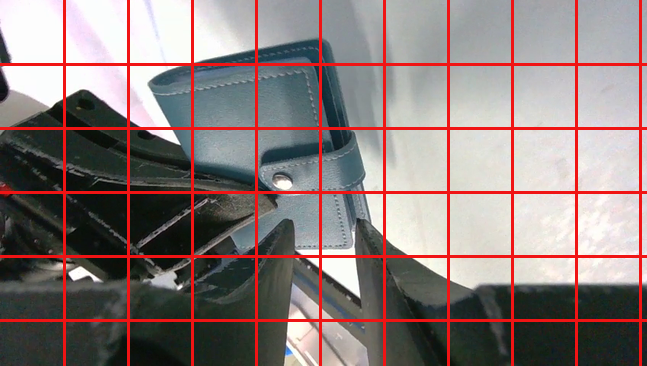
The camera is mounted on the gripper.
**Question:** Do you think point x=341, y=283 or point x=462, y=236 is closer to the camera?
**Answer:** point x=462, y=236

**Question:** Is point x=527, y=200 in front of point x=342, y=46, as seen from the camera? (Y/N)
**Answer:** Y.

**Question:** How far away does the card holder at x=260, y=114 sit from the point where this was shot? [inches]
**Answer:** 5.3

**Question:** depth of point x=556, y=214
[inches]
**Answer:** 4.7

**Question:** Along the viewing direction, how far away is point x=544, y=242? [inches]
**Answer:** 5.1

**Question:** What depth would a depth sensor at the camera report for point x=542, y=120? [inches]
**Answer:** 4.1

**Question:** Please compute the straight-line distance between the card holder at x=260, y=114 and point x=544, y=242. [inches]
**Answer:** 5.0

